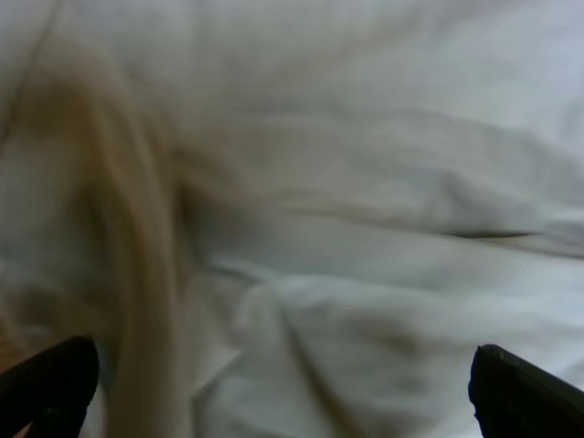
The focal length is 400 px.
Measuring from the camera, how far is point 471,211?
16.6cm

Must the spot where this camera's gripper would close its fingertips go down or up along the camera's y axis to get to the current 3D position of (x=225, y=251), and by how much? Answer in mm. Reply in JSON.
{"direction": "up", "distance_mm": 21}

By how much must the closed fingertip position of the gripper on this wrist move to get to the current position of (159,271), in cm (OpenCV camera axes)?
(-4.9, -1.3, 5.7)

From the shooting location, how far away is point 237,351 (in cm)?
16.0

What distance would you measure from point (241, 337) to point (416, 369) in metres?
0.077

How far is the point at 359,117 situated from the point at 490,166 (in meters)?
0.060

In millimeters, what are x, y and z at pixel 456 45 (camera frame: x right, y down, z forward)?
(66, -69, 158)

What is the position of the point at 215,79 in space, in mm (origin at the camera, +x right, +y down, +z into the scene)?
(-28, -52, 148)

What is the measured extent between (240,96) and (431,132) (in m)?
0.077

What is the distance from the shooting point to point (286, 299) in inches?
6.30

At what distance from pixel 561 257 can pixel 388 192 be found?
0.085 meters

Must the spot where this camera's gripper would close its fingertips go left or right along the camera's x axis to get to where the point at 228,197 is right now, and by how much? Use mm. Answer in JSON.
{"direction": "left", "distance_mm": 22}

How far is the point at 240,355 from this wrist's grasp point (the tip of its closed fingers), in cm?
7.2

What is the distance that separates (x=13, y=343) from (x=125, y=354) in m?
0.042

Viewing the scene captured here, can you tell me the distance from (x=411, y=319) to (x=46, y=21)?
0.594 feet

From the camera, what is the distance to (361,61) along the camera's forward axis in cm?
15.4

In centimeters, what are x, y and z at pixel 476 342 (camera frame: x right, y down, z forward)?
(8.1, 5.4, 17.4)

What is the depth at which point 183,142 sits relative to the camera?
14.9 cm

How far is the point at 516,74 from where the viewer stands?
16.2cm

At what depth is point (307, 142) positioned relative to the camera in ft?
0.507

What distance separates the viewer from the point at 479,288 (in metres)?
0.171

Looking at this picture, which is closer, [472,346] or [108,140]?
[108,140]

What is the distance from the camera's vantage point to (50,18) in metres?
0.138

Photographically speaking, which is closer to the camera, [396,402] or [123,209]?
[123,209]

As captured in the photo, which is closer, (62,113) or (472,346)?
(62,113)
